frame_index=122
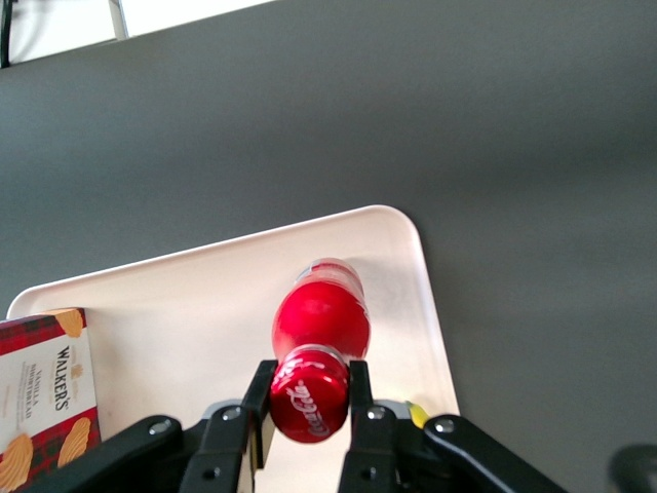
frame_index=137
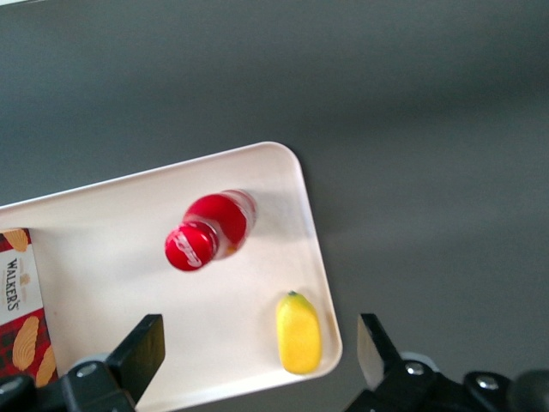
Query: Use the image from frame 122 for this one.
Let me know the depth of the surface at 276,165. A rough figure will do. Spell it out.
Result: Thirty-four centimetres
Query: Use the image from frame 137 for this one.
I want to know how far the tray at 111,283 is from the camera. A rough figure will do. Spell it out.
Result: Thirty-seven centimetres
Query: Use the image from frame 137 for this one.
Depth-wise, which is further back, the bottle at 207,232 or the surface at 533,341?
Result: The surface at 533,341
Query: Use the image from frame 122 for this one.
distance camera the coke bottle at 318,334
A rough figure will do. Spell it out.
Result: Sixteen centimetres
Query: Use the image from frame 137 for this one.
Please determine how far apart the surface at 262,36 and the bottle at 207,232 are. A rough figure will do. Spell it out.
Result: Twenty-five centimetres
